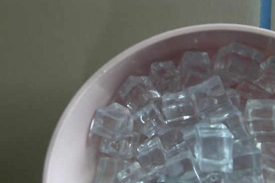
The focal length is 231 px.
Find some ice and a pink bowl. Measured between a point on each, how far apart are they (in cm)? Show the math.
Ice: at (213, 148), depth ≈ 14.5 cm
Pink bowl: at (75, 152), depth ≈ 16.1 cm
Gap in the image plane ≈ 9.3 cm
Depth gap = 16.1 - 14.5 = 1.6 cm
Straight-line distance = √(gap in the image plane² + depth gap²) = √(9.3² + 1.6²) = 9.4 cm
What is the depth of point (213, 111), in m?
0.17
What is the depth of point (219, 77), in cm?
16.4
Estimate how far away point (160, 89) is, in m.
0.18
